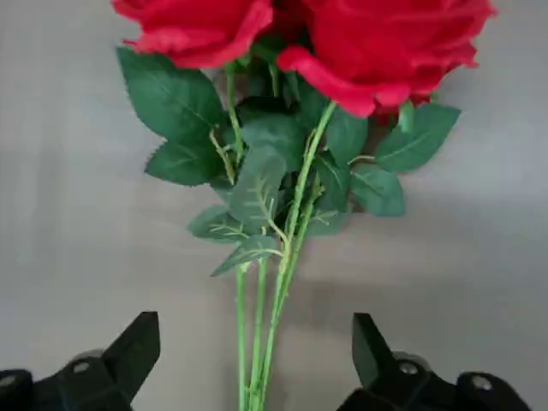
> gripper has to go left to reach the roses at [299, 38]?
No
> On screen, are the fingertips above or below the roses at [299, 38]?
Below
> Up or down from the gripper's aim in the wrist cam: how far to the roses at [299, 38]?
Up by 13.0cm
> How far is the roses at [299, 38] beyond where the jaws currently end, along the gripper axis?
Roughly 1.5cm
